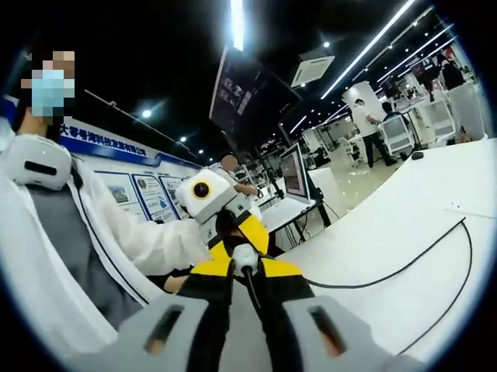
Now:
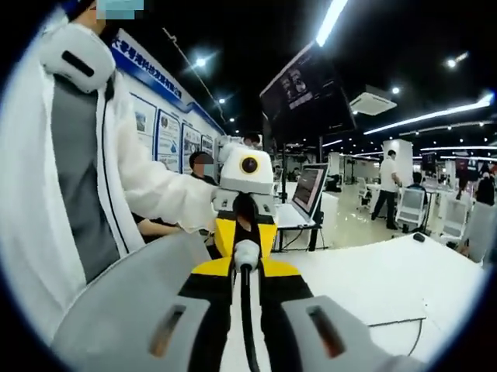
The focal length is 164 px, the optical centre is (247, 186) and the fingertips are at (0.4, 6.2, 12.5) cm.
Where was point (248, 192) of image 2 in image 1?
[221, 208]
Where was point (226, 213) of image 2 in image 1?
[213, 240]
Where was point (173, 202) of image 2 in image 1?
[175, 250]
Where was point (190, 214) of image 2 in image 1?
[192, 252]
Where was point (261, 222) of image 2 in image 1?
[240, 223]
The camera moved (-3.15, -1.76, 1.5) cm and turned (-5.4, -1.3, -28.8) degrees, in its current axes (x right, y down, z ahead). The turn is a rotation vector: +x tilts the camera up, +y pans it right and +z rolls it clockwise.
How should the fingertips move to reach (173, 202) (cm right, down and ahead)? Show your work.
Match in image 1: (175, 250)
Lens distortion: too large to triangulate
Depth by eye ≈ 32.3 cm
Right of the camera ≈ -15.8 cm
Down from the camera ≈ 3.3 cm
From the fingertips = (right, down, depth) - fingertips = (-15.8, 3.3, 32.3) - (0.4, 6.2, 12.5) = (-16.2, -2.9, 19.8) cm
If I closed now, would that point be between the fingertips? no
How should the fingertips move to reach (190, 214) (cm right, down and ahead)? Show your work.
Match in image 1: (192, 252)
Lens distortion: too large to triangulate
Depth by eye ≈ 33.6 cm
Right of the camera ≈ -12.4 cm
Down from the camera ≈ 5.9 cm
From the fingertips = (right, down, depth) - fingertips = (-12.4, 5.9, 33.6) - (0.4, 6.2, 12.5) = (-12.8, -0.3, 21.1) cm
If I closed now, would that point be between the fingertips? no
